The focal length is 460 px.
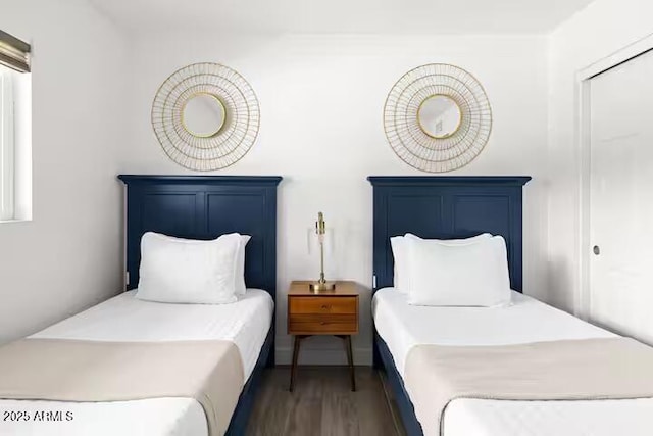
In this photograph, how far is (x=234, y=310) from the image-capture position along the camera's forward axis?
257 centimetres

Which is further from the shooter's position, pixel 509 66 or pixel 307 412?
pixel 509 66

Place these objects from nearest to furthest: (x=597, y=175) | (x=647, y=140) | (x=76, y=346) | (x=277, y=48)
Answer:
(x=76, y=346), (x=647, y=140), (x=597, y=175), (x=277, y=48)

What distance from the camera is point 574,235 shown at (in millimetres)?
2963

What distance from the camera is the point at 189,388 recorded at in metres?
1.45

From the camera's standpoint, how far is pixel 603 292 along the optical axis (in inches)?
109

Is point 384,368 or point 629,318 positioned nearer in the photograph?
point 629,318

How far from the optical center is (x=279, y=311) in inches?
132

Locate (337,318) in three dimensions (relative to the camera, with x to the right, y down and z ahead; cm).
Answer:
(7, 64, 290)

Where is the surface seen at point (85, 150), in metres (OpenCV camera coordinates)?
(-1.48, -0.41, 2.79)

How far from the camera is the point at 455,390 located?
4.81 ft

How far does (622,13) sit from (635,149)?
0.75 m

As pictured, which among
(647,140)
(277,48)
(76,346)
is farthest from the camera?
(277,48)

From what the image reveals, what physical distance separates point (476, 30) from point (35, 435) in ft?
10.9

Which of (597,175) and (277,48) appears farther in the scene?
(277,48)

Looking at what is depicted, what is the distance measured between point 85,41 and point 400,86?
6.83 ft

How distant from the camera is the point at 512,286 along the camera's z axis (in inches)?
129

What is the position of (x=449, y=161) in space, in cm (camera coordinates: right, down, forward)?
(90, -41, 333)

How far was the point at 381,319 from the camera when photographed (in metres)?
2.80

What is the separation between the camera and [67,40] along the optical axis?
258cm

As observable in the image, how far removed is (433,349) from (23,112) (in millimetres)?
2255

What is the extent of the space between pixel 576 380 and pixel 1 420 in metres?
1.79

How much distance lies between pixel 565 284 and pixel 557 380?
1.77m
